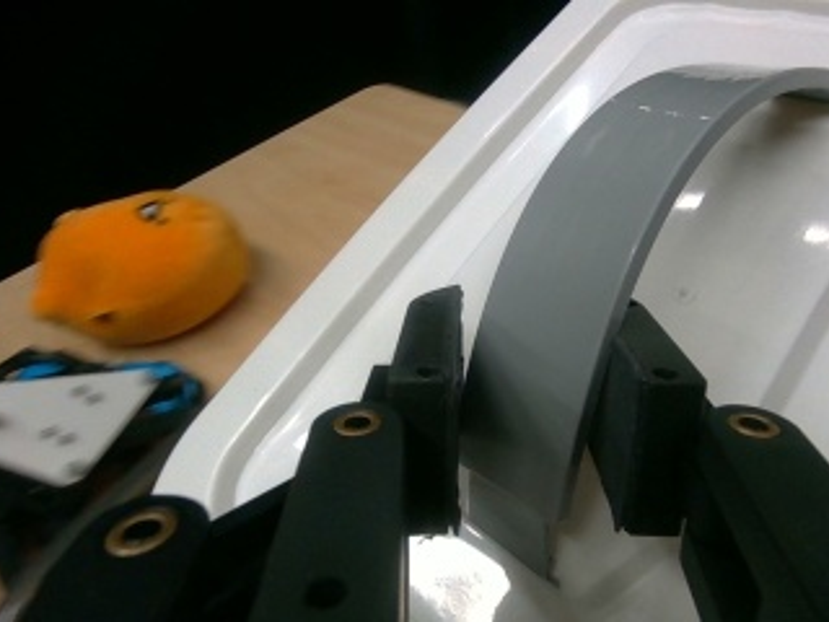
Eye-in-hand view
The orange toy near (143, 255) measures 10.3 cm across.
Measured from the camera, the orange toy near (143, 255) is 39.1 cm away.
